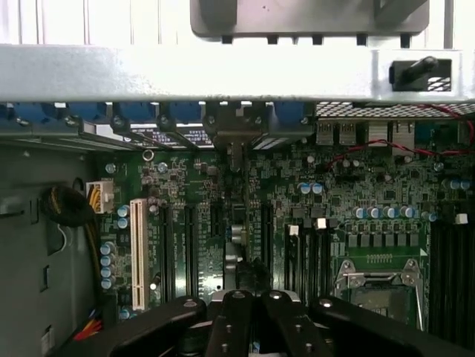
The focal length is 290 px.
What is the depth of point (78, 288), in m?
0.214
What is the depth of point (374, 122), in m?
0.210
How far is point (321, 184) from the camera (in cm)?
23.9
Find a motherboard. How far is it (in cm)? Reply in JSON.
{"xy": [337, 224], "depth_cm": 24.1}
